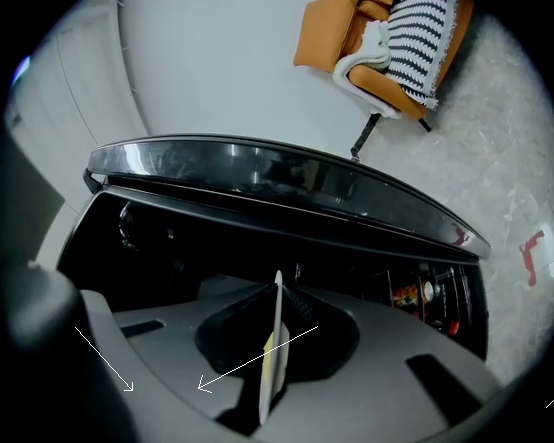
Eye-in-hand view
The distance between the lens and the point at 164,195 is 4.3 in.
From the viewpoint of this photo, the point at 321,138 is 44.2 in away.
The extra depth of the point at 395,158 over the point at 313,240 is 21.4 in.
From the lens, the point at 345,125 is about 37.7 in away.
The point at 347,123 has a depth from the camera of 36.9 in.
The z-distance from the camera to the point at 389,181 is 3.6 in.
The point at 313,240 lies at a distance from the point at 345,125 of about 52.7 in.
